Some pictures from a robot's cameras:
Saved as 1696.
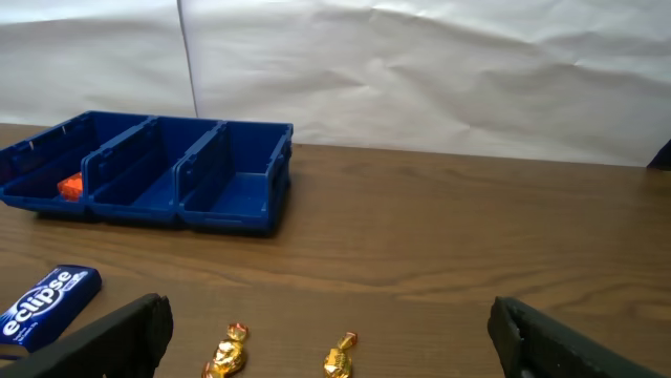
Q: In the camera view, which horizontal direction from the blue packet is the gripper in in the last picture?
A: right
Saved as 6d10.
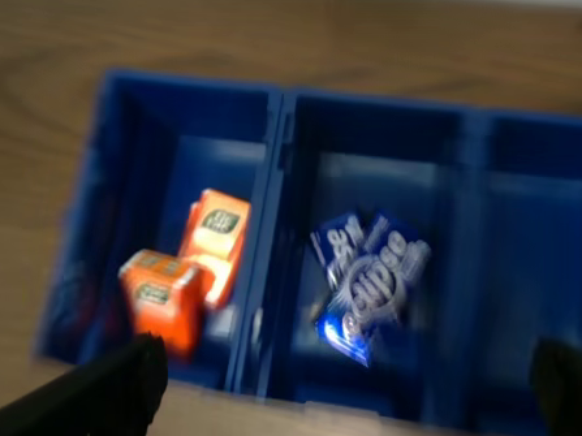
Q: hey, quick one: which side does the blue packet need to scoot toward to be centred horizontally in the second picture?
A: left
